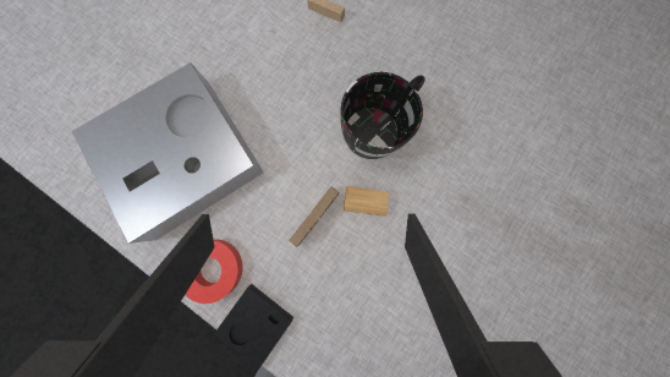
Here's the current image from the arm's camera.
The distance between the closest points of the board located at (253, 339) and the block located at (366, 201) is 135mm.
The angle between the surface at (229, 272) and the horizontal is 0°.
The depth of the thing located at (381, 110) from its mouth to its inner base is 76mm.
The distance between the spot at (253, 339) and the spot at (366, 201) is 200mm.
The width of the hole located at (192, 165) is 18mm.
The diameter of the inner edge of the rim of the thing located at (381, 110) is 79mm.
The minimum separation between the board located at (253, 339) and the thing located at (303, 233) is 70mm.
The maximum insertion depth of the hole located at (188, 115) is 7mm.
